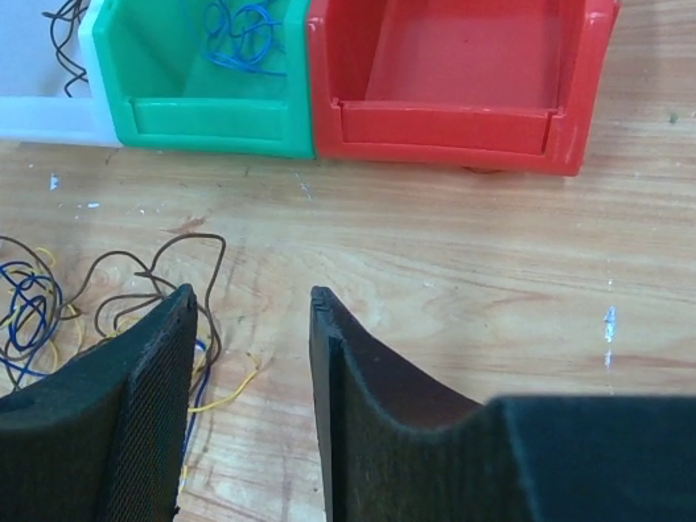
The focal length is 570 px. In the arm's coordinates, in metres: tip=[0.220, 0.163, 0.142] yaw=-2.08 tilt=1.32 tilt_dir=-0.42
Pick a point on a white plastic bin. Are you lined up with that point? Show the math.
White plastic bin: pixel (8, 73)
Spot straight below the gripper: (361, 386)
Offset right in the image ≈ -0.219 m
Offset up in the image ≈ 0.212 m
Image right, in the arm's axes = (cos(yaw), sin(yaw)) = (cos(-2.08), sin(-2.08)) = (-0.487, -0.873)
Image up, in the arm's axes = (-sin(yaw), cos(yaw)) = (0.873, -0.487)
Move = offset right × image right + offset up × image up = -0.219 × (-0.487, -0.873) + 0.212 × (0.873, -0.487) = (0.292, 0.088) m
Goal = tip + move = (0.220, 0.163) + (0.292, 0.088) = (0.512, 0.251) m
Length of the move = √(0.292² + 0.088²) = 0.305 m
Lined up (within 0.02 m)? 0.305 ≥ 0.02, so no
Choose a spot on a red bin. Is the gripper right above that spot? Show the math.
Red bin: pixel (462, 13)
Spot straight below the gripper: (361, 386)
Offset right in the image ≈ 0.073 m
Offset up in the image ≈ 0.199 m
Image right, in the arm's axes = (cos(yaw), sin(yaw)) = (cos(-2.08), sin(-2.08)) = (-0.487, -0.873)
Image up, in the arm's axes = (-sin(yaw), cos(yaw)) = (0.873, -0.487)
Move = offset right × image right + offset up × image up = 0.073 × (-0.487, -0.873) + 0.199 × (0.873, -0.487) = (0.138, -0.161) m
Goal = tip + move = (0.220, 0.163) + (0.138, -0.161) = (0.358, 0.002) m
Length of the move = √(0.138² + (-0.161)²) = 0.212 m
Lined up (within 0.02 m)? 0.212 ≥ 0.02, so no
